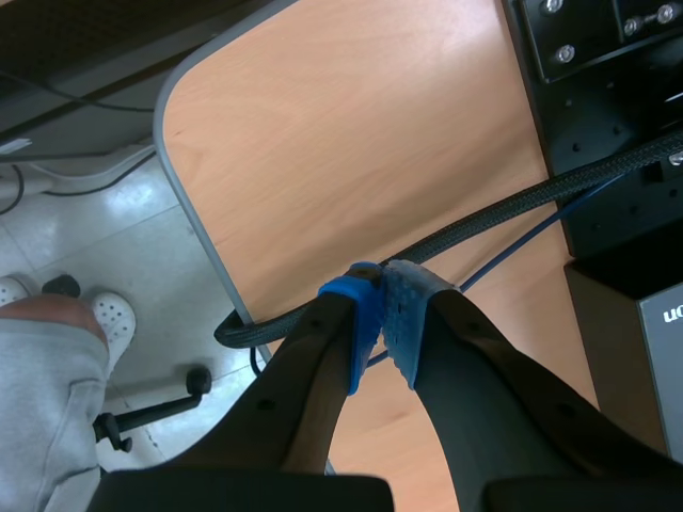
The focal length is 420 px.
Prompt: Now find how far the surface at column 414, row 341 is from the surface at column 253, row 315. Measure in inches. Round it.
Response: Estimated: 9 inches.

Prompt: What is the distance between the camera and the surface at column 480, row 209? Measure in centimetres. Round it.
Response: Estimated at 28 centimetres.

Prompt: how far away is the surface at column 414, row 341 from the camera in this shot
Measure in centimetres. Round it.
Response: Close to 11 centimetres.

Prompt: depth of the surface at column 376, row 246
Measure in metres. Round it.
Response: 0.30 metres, roughly.

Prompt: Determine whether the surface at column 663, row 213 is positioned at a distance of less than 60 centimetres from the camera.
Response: yes

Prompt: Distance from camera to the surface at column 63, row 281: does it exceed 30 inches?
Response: yes

